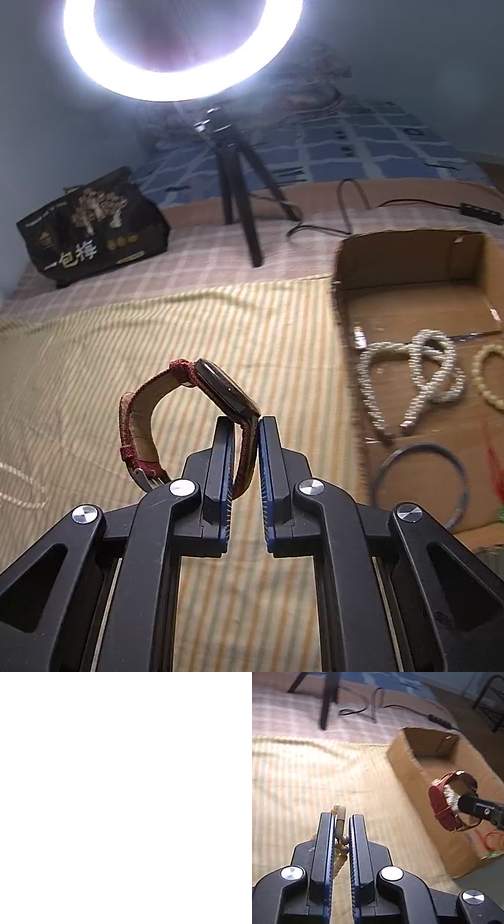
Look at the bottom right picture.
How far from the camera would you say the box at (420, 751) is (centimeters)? The camera is 50.6 centimeters from the box at (420, 751).
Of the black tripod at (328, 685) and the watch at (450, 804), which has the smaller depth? the watch
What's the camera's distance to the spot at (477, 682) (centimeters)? Looks like 211.5 centimeters.
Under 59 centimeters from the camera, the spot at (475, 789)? yes
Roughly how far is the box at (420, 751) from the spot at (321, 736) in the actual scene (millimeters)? approx 192 millimeters
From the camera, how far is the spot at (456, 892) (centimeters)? Depth: 34.0 centimeters.
